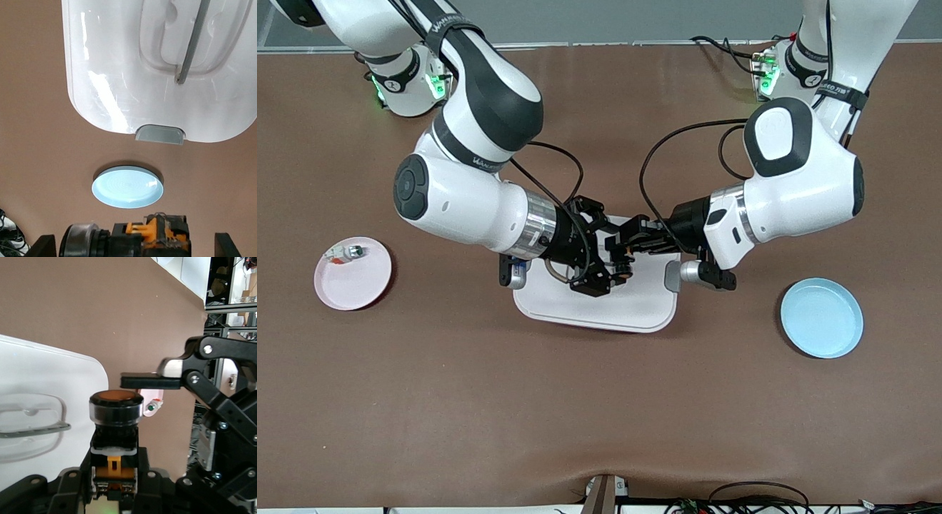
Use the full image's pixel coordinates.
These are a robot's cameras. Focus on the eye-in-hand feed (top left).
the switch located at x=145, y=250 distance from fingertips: 2.7 cm
